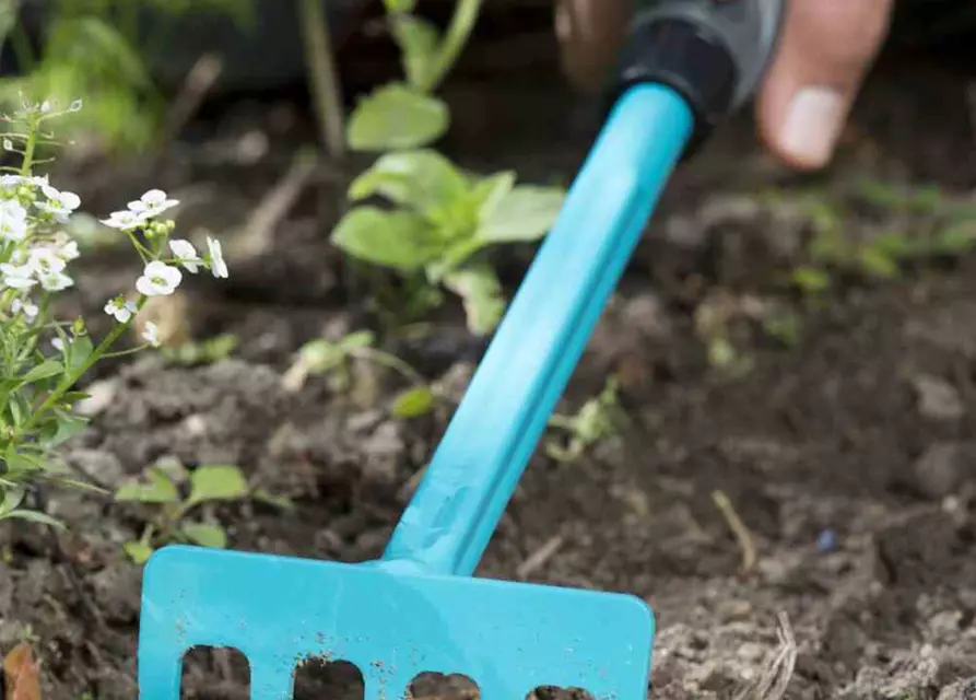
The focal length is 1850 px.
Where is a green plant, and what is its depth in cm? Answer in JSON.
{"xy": [180, 506], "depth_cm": 45.3}
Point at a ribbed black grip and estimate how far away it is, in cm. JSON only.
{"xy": [681, 68], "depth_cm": 52.0}
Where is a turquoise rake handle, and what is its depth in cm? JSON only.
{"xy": [541, 334], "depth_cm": 44.4}
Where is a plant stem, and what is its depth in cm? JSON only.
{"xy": [74, 375], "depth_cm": 39.4}
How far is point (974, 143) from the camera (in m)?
0.774
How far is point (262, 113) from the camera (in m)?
0.804
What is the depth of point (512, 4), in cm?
77.1
